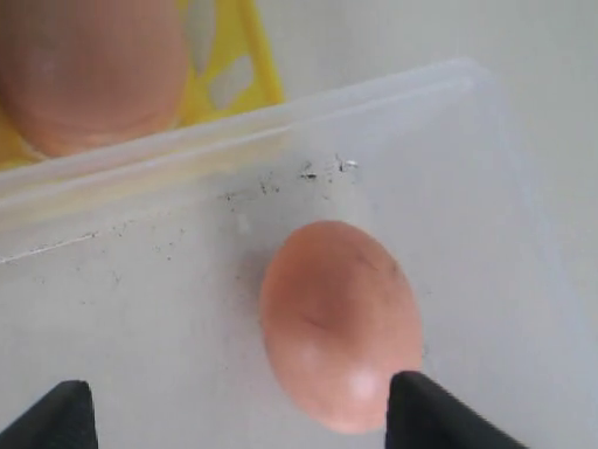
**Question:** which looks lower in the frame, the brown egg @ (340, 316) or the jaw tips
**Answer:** the jaw tips

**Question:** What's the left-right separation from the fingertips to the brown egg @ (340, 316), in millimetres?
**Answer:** 26 millimetres right

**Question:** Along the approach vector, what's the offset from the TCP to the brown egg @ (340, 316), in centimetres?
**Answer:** around 3.0 centimetres

